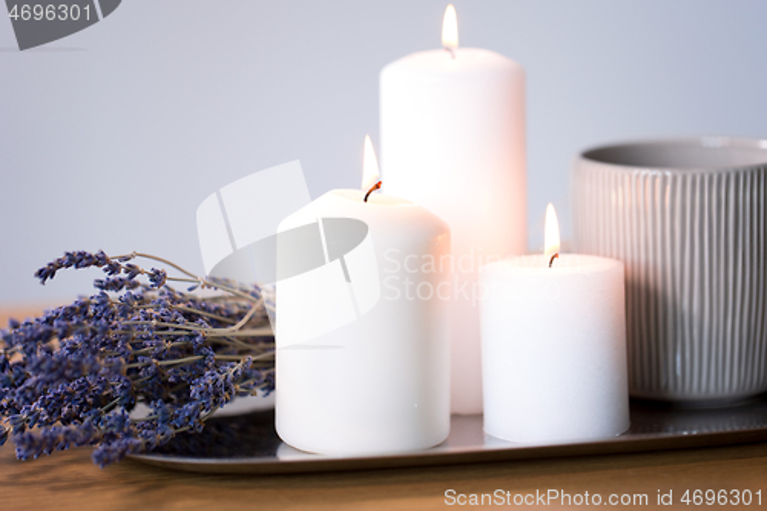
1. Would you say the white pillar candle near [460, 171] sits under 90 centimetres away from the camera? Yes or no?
yes
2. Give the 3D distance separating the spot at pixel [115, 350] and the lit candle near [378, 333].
approx. 105 millimetres
